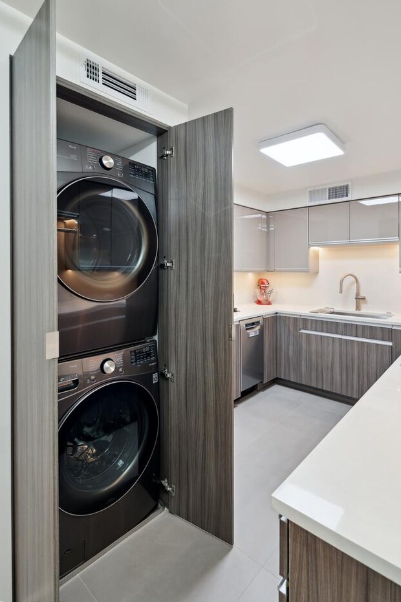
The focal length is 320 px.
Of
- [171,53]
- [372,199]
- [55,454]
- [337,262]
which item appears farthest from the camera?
[337,262]

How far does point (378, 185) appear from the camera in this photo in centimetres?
348

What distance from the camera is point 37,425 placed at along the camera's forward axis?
1089 mm

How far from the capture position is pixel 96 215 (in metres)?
1.58

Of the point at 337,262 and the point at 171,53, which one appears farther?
the point at 337,262

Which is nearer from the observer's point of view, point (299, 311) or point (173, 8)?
point (173, 8)

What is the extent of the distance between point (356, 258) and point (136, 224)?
322 centimetres

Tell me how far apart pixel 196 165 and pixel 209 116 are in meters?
0.24

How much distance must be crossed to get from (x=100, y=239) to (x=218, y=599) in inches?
69.1

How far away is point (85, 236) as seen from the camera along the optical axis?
5.04 feet

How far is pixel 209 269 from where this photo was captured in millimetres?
1689

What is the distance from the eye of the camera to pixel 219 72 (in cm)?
169

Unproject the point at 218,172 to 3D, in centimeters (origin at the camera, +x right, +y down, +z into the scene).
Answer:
(9, -66, 162)

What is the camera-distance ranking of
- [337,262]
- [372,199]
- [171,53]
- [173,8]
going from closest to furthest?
[173,8] → [171,53] → [372,199] → [337,262]

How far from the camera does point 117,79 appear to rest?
159 cm

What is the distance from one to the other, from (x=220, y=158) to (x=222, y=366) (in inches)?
42.0

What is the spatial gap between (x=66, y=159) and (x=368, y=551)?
1.69 metres

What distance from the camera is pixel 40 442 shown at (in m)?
1.07

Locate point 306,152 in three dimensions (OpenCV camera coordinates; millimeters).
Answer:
(882, -1236, 2655)

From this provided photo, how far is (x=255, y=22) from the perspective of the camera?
1.36 m

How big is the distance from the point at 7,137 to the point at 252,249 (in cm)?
321

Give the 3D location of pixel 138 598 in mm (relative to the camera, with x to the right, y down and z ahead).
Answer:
(-276, 1333, 1427)

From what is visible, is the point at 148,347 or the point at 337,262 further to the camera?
the point at 337,262
